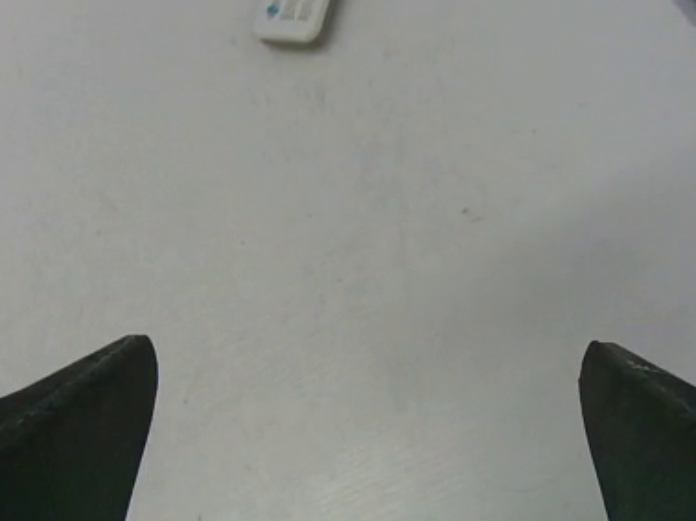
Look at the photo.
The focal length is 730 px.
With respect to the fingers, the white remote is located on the left.
